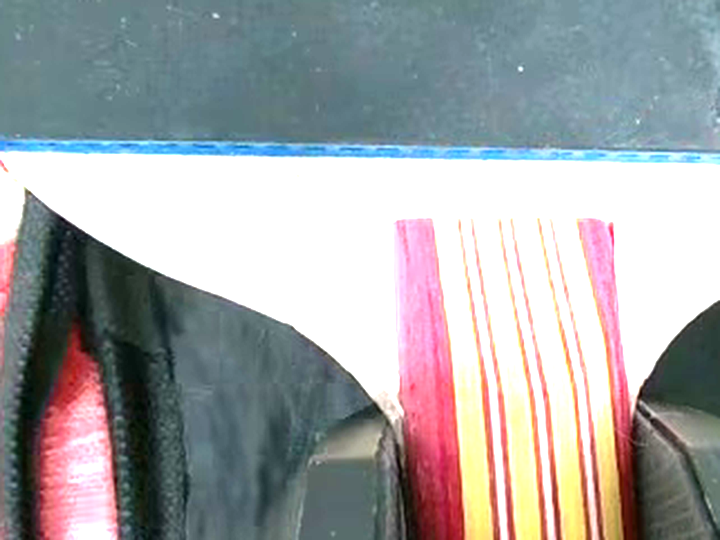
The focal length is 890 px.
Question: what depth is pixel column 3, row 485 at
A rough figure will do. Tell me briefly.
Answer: 15 cm.

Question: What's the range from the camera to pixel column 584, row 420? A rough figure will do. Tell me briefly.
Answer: Looks like 9 cm.

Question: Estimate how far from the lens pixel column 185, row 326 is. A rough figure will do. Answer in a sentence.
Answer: The depth is 15 cm.

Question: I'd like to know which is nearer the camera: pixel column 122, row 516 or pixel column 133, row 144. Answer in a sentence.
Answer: The nearer one is pixel column 133, row 144.

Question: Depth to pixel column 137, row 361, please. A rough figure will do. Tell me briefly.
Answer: Estimated at 15 cm.

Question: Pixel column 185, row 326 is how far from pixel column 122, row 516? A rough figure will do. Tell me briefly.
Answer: Best guess: 3 cm.

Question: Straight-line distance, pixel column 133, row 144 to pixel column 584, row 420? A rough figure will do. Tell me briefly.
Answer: Straight line: 6 cm.

